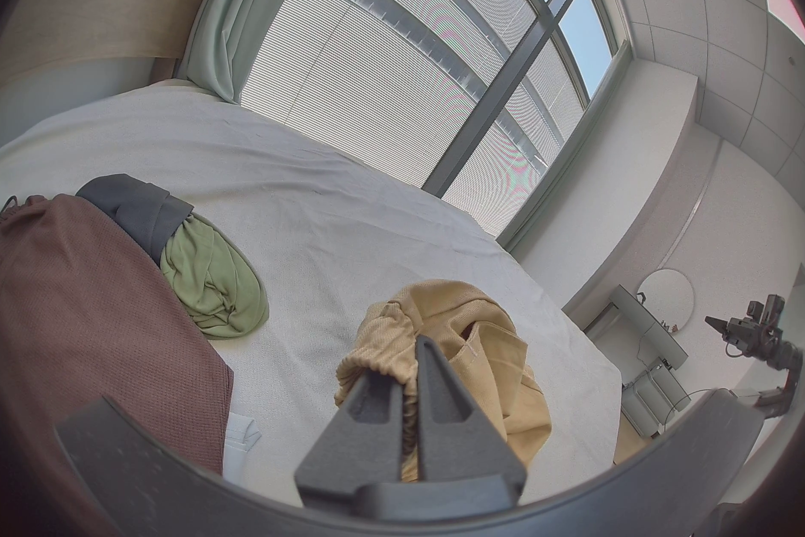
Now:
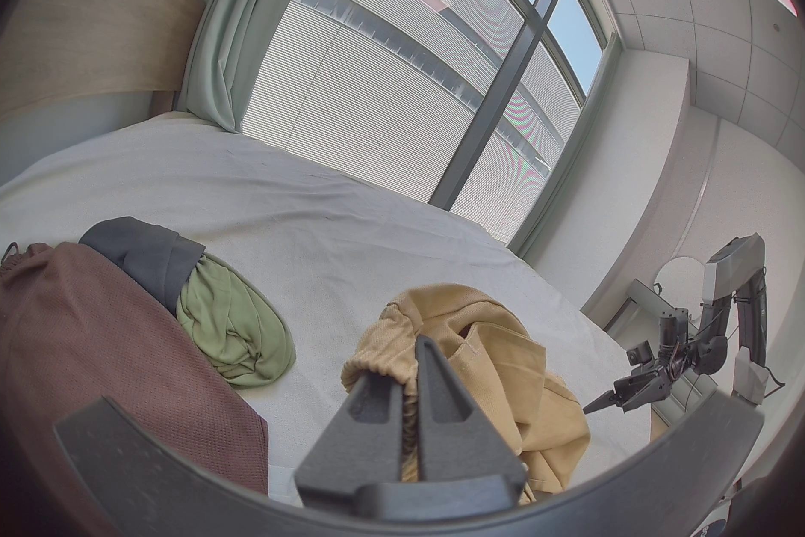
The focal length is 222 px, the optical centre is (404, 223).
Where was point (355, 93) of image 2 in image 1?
[356, 72]
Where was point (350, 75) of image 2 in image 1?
[353, 54]
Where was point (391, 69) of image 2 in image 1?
[395, 51]
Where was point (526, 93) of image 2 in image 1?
[531, 89]
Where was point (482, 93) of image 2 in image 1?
[486, 84]
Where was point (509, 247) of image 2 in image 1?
[498, 240]
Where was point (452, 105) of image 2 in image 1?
[456, 93]
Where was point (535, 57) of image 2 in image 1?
[543, 54]
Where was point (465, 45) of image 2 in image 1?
[473, 35]
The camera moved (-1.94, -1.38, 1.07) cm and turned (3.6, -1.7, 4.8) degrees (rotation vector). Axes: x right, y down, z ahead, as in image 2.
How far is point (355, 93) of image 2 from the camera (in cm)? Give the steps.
Same point in image 1: (356, 72)
Lens distortion: too large to triangulate
Depth ≈ 101.1 cm
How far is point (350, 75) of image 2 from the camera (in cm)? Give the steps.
Same point in image 1: (353, 54)
Lens distortion: too large to triangulate
Depth ≈ 95.4 cm
